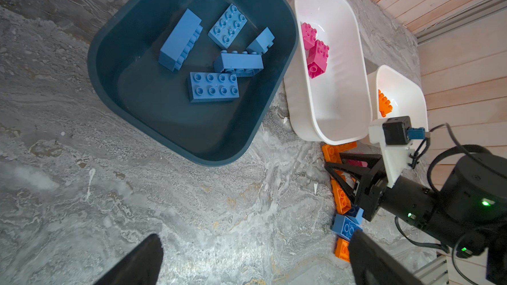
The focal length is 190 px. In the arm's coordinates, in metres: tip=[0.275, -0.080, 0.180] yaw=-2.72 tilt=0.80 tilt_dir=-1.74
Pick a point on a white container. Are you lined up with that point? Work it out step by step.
White container: at (336, 105)
Going straight down, the gripper lands at: (183, 199)
Gap right in the picture ≈ 0.295 m
Gap up in the picture ≈ 0.156 m
Picture right, in the arm's axes = (cos(yaw), sin(yaw)) = (cos(-2.72), sin(-2.72)) = (-0.912, -0.409)
Picture up, in the arm's axes = (-sin(yaw), cos(yaw)) = (0.409, -0.912)
Move = gap right * picture right + gap up * picture up = 0.295 * (-0.912, -0.409) + 0.156 * (0.409, -0.912) = (-0.205, -0.263) m
Target = tip + move = (0.275, -0.080) + (-0.205, -0.263) = (0.070, -0.343) m
Distance to move = sqrt((-0.205)^2 + (-0.263)^2) = 0.333 m
Lined up (within 0.02 m)? 0.333 >= 0.02, so no
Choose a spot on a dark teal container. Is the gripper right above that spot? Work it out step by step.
Dark teal container: at (128, 45)
Going straight down, the gripper lands at: (183, 199)
Gap right in the picture ≈ -0.070 m
Gap up in the picture ≈ 0.153 m
Picture right, in the arm's axes = (cos(yaw), sin(yaw)) = (cos(-2.72), sin(-2.72)) = (-0.912, -0.409)
Picture up, in the arm's axes = (-sin(yaw), cos(yaw)) = (0.409, -0.912)
Move = gap right * picture right + gap up * picture up = -0.070 * (-0.912, -0.409) + 0.153 * (0.409, -0.912) = (0.126, -0.111) m
Target = tip + move = (0.275, -0.080) + (0.126, -0.111) = (0.401, -0.191) m
Distance to move = sqrt(0.126^2 + (-0.111)^2) = 0.168 m
Lined up (within 0.02 m)? 0.168 >= 0.02, so no
